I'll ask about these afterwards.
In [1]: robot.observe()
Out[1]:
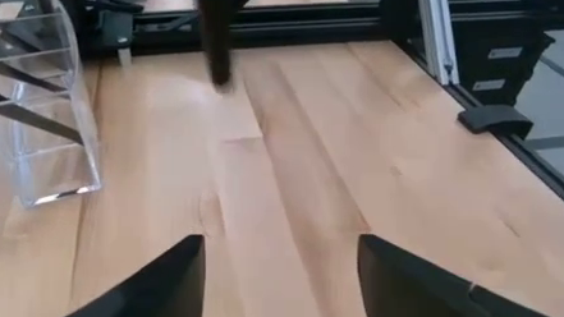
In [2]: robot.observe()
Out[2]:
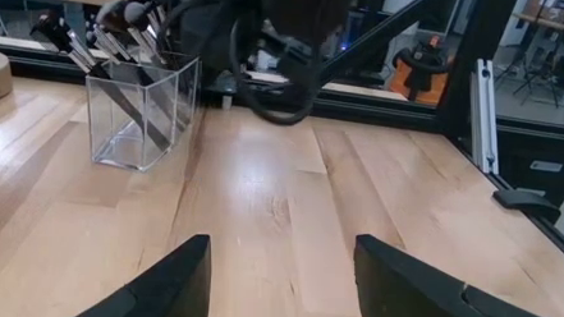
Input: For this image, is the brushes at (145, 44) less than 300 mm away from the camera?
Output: no
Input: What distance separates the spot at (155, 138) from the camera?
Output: ~369 mm
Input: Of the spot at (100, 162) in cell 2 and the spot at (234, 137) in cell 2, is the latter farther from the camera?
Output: yes
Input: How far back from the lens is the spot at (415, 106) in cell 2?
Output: ~621 mm
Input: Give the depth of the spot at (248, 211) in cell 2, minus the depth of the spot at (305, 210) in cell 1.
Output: 58 mm
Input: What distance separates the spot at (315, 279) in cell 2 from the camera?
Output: ~281 mm
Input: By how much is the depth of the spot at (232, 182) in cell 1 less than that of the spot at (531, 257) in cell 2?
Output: 62 mm
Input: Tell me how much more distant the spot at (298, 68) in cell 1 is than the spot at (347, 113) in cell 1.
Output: ~59 mm
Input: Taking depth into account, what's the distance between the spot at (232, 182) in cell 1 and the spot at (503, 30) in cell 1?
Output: ~425 mm
